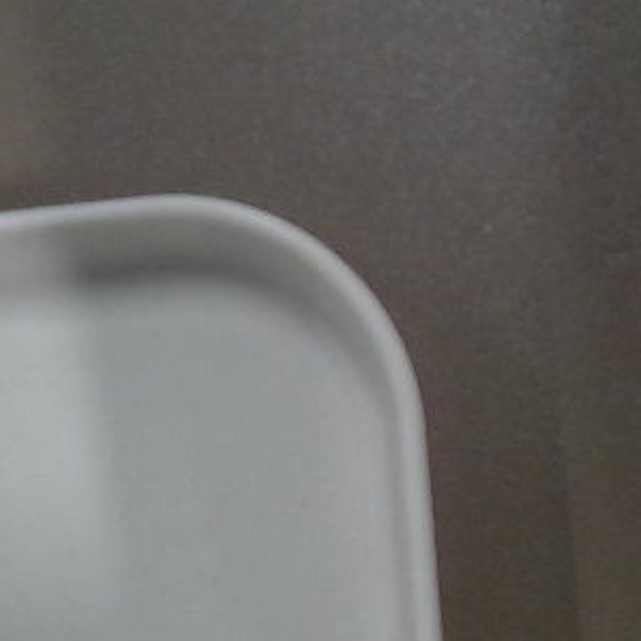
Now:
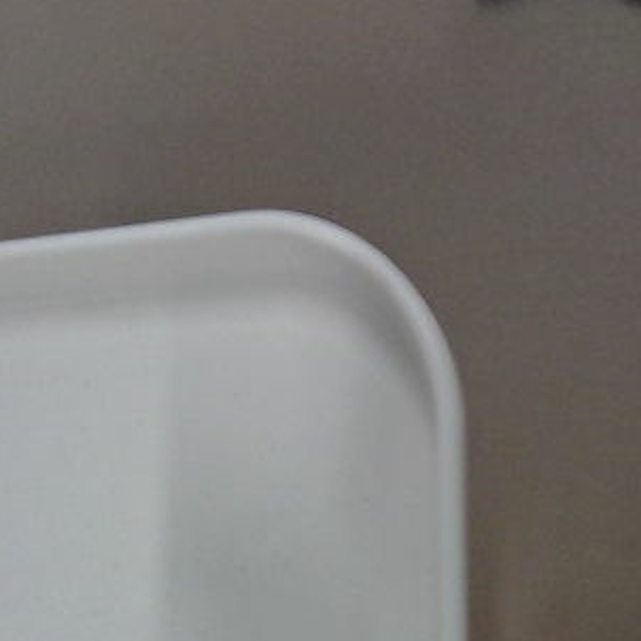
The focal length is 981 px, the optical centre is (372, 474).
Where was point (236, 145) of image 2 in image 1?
out of view
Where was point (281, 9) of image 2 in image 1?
out of view
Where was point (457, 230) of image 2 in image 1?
out of view
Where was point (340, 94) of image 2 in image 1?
out of view
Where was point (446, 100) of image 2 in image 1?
out of view
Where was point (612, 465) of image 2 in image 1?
out of view
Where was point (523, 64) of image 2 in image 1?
out of view
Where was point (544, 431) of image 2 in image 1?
out of view
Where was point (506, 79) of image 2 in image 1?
out of view
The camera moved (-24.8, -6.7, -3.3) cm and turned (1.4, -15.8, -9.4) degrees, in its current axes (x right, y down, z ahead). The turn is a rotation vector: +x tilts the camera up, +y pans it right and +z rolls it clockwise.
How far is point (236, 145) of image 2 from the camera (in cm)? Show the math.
Match in image 1: out of view, so can't triangulate
Depth by eye ≈ 30.5 cm
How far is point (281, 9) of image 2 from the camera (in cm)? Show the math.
Match in image 1: out of view, so can't triangulate
Depth by eye ≈ 29.9 cm
